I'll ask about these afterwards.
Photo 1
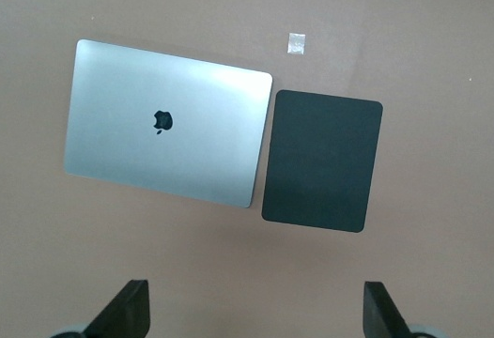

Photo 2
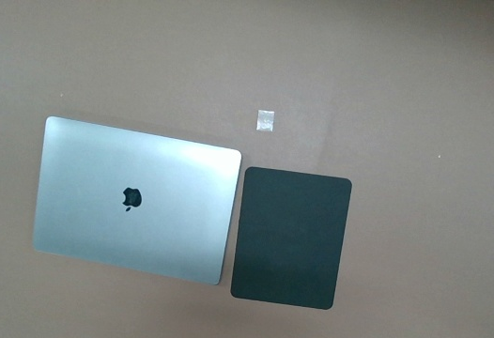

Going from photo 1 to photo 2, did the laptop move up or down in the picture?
down
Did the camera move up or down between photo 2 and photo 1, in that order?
down
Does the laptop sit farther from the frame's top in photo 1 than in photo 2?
no
